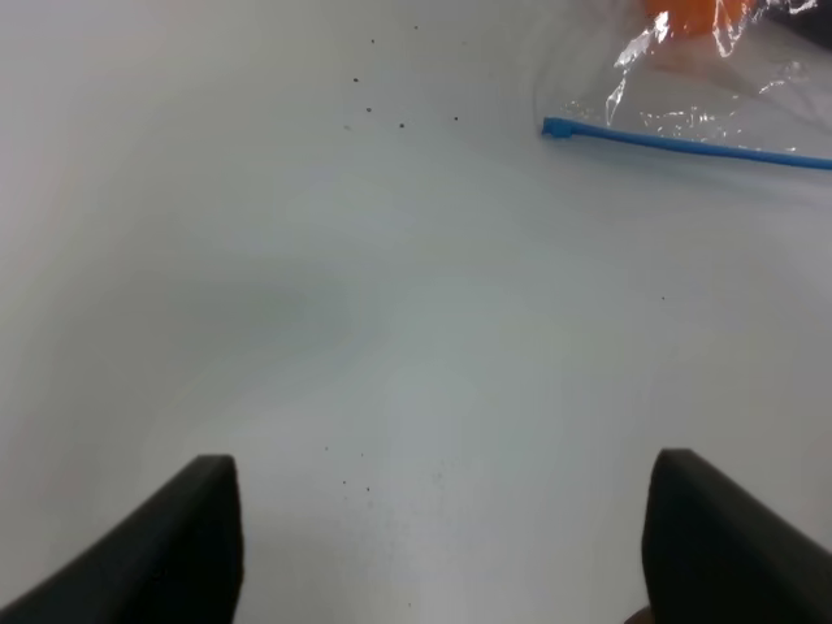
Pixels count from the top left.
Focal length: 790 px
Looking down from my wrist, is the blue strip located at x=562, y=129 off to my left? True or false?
false
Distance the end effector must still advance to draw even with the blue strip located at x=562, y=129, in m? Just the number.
0.36
